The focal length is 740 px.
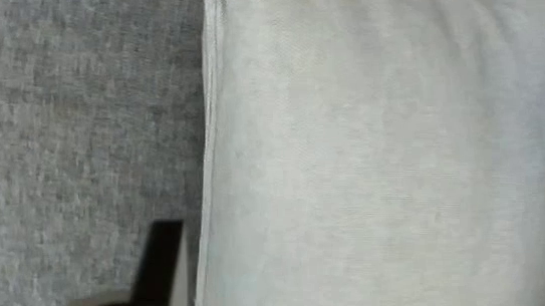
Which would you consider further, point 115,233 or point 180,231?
point 115,233

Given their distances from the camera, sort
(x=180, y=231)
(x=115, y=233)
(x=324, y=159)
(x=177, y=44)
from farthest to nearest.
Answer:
(x=115, y=233), (x=177, y=44), (x=324, y=159), (x=180, y=231)

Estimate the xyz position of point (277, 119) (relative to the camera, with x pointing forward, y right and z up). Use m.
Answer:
(0.464, 0.003, 0.021)

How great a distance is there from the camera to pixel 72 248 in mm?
659

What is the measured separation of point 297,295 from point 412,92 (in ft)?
0.513

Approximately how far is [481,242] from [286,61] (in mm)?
186

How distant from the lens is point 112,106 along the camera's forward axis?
60.2 cm

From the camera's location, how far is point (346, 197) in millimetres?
478

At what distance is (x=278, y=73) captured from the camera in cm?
45.8

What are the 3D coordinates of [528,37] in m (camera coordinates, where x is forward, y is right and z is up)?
(0.523, 0.178, 0.081)

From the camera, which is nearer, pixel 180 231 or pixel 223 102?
pixel 180 231

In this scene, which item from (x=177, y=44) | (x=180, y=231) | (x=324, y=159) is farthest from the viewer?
(x=177, y=44)

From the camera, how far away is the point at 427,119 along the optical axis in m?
0.480

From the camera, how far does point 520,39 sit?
20.46 inches

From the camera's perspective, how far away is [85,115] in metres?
0.602

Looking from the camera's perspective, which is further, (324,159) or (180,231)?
(324,159)

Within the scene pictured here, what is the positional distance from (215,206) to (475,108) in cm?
19.0

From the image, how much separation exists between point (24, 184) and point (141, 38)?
6.42 inches

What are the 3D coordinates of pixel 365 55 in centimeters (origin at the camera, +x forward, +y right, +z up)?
(46.7, 5.8, 6.1)

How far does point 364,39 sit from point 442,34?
60mm

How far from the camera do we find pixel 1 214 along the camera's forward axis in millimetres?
637

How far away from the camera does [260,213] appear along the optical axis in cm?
49.1

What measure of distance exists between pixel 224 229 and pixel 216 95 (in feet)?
0.315
